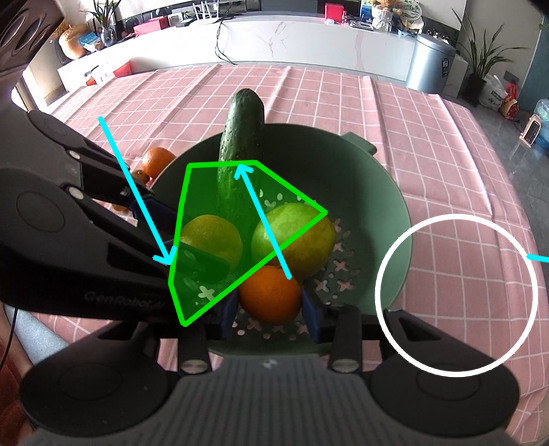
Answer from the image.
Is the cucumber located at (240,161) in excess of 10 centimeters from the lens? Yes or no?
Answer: Yes
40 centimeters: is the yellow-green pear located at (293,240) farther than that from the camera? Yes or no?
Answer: No
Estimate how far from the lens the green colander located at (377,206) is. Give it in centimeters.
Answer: 19.7 centimeters
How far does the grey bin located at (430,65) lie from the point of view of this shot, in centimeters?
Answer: 97.9 centimeters
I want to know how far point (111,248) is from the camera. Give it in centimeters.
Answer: 7.1 centimeters
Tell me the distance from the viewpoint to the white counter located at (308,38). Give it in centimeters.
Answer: 124.1 centimeters
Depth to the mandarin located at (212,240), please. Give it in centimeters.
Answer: 16.1 centimeters
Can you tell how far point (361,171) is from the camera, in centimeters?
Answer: 20.5 centimeters
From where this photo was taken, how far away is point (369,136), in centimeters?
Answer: 33.2 centimeters
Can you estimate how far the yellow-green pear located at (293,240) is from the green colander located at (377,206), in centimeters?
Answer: 7.8 centimeters
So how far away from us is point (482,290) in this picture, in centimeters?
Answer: 20.3 centimeters
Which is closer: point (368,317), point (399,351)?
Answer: Point (399,351)
